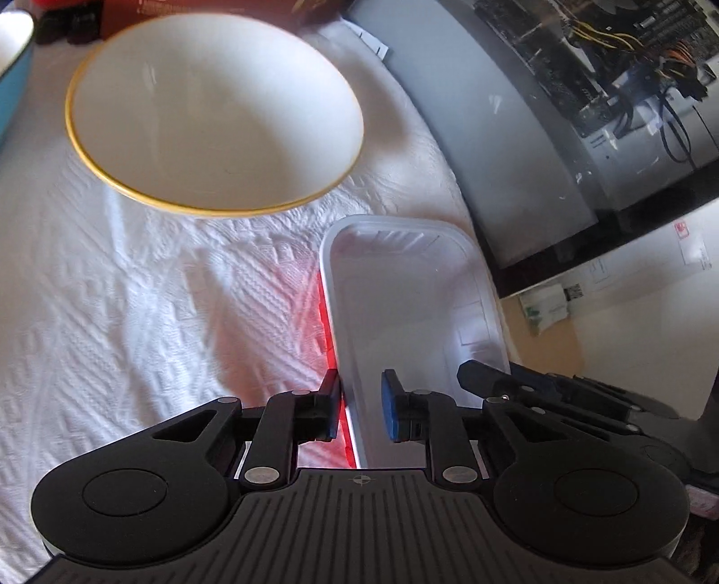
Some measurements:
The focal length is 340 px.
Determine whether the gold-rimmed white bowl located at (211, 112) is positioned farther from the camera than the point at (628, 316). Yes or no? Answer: no
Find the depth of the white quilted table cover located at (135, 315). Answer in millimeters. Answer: 138
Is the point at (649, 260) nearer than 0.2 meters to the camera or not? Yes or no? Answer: no
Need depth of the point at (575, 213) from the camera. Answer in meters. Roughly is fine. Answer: 0.18
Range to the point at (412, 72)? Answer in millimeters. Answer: 239
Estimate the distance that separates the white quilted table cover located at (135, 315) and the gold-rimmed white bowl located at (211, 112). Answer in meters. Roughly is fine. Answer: 0.12
